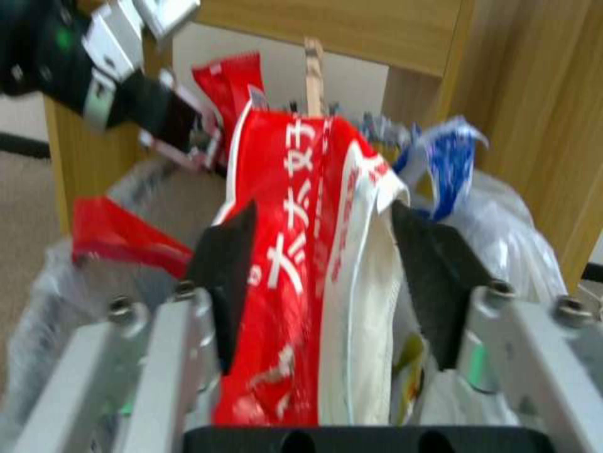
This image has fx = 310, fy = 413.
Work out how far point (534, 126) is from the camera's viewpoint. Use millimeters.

Around 394 mm.

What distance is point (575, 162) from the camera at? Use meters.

Around 0.33 m.

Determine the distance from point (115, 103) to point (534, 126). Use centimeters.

Around 47 cm.

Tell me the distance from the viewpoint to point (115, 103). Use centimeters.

Around 20 cm.

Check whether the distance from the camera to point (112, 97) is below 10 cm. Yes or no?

No.

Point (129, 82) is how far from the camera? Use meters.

Around 0.20 m.

